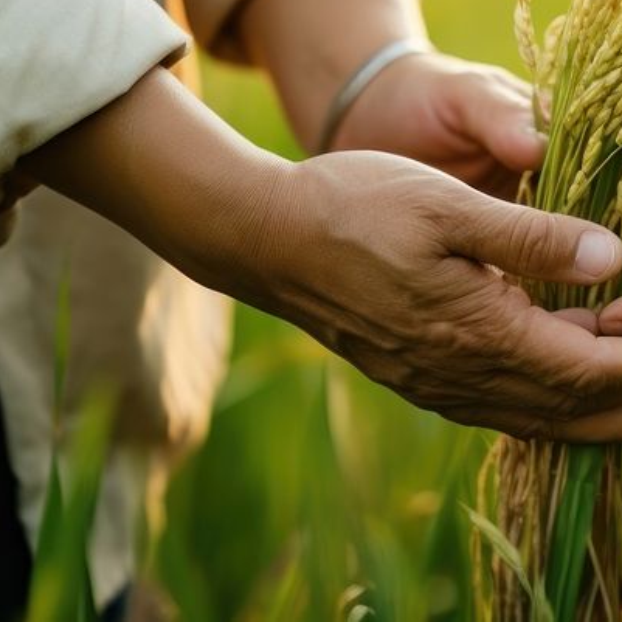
Operator: What depth does the camera see the silver bangle bracelet at?
[a] 2.064 m
[b] 0.939 m
[c] 0.194 m
[d] 0.427 m
Robot: b
Operator: Measure the rolled sleeve cuff at pixel 13,65 to the silver bangle bracelet at pixel 363,82, straight line.
[a] 0.153 m
[b] 0.224 m
[c] 0.104 m
Robot: b
